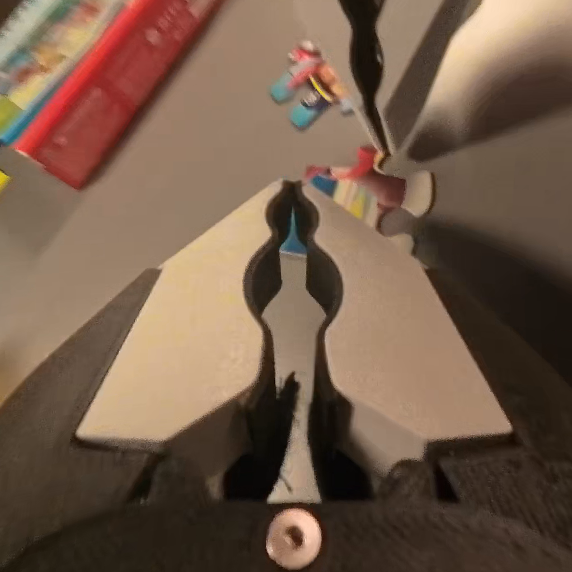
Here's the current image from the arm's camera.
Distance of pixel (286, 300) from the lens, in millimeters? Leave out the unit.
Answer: 183
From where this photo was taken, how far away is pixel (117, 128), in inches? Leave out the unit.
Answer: 11.6
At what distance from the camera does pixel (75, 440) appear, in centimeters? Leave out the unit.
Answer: 6.8
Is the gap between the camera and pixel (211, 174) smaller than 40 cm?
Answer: yes
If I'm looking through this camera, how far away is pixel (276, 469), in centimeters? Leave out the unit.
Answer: 15.9
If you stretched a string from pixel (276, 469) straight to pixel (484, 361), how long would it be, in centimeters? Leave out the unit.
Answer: 10.1
